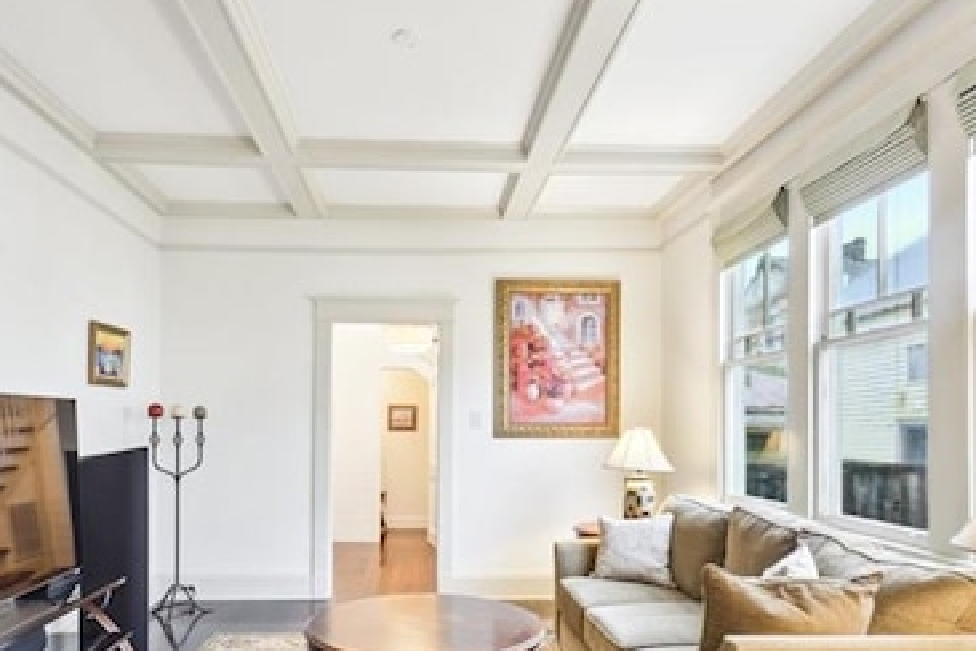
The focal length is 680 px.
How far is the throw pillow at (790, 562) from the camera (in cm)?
240.2
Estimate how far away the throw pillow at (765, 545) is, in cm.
287.8
